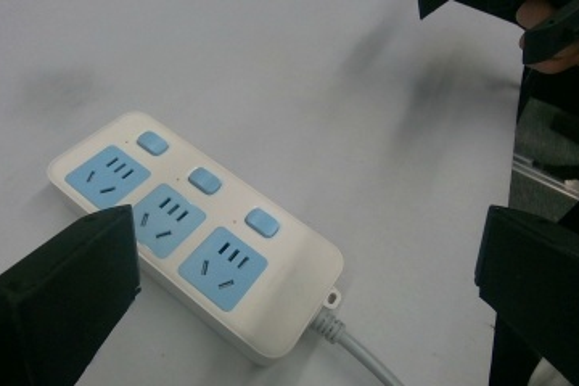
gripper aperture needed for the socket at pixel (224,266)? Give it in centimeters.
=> 3.3
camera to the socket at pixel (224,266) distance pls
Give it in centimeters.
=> 17.9
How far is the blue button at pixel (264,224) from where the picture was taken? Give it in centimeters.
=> 19.4
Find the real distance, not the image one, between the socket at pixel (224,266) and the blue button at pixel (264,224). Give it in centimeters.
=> 3.2
